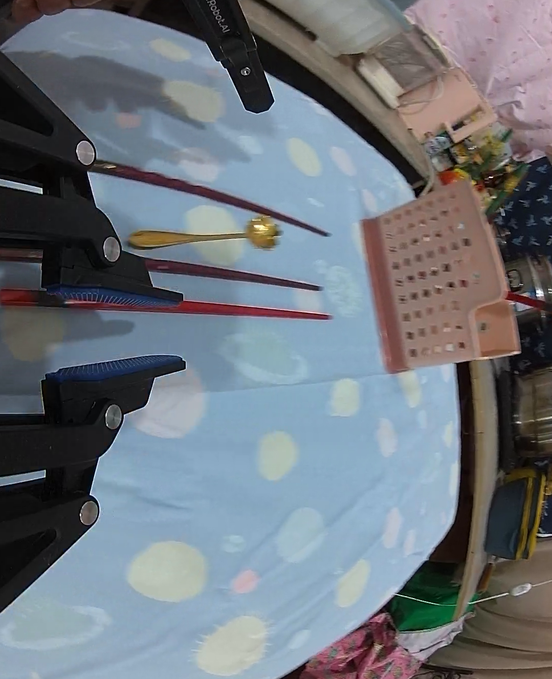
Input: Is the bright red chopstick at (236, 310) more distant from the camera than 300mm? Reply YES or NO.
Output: NO.
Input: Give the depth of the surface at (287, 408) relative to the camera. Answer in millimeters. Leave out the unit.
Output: 220
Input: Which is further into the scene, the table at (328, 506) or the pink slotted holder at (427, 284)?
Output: pink slotted holder
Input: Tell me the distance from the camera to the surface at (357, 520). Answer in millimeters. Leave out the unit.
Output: 250
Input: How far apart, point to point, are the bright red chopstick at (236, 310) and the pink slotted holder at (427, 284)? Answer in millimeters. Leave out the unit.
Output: 203
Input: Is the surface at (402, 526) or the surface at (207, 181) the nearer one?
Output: surface at (207, 181)
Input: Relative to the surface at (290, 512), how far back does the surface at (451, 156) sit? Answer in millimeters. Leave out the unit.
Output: 572
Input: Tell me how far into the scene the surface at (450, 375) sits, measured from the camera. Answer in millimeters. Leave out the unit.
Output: 485
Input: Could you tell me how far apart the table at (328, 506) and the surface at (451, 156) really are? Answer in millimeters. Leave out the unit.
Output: 1042
